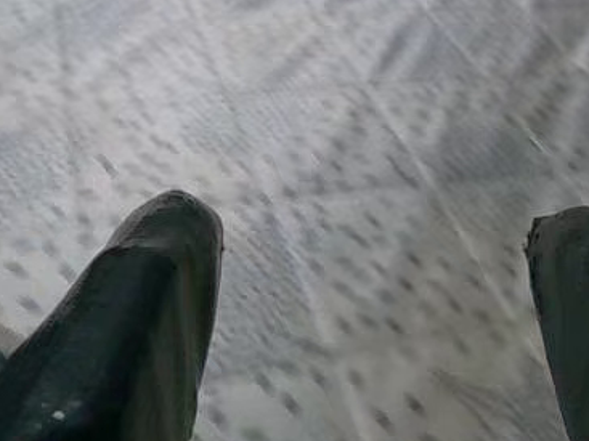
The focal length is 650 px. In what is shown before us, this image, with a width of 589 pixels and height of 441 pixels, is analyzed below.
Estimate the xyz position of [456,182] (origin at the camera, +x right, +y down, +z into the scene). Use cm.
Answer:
(9.7, -2.3, 38.4)

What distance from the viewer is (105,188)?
35.8cm

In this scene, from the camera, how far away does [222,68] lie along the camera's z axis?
451 mm

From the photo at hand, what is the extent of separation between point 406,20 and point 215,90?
7.47 inches

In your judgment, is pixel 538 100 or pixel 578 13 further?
pixel 578 13

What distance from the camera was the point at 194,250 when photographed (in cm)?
8.4

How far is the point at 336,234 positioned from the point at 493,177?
4.50 inches

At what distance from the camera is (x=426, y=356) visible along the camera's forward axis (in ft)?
0.969

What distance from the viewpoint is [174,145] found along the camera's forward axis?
389 millimetres

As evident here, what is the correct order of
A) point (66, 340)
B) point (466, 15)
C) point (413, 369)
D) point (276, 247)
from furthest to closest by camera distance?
point (466, 15) > point (276, 247) > point (413, 369) > point (66, 340)

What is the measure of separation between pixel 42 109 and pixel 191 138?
9.5cm

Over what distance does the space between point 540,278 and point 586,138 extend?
37.1cm

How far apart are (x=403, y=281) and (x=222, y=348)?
9.7 centimetres

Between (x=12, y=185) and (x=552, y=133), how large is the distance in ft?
1.103

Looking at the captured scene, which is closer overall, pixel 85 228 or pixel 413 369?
pixel 413 369

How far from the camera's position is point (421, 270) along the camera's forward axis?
333 millimetres

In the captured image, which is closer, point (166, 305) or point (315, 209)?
point (166, 305)

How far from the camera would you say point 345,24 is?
20.09 inches

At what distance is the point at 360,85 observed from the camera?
0.450 meters

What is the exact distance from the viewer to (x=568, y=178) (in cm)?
39.6

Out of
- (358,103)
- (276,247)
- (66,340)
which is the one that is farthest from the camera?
(358,103)

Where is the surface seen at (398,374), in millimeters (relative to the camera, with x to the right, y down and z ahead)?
(46, 68, 287)

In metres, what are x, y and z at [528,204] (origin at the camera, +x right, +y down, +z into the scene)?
(0.138, -0.009, 0.376)
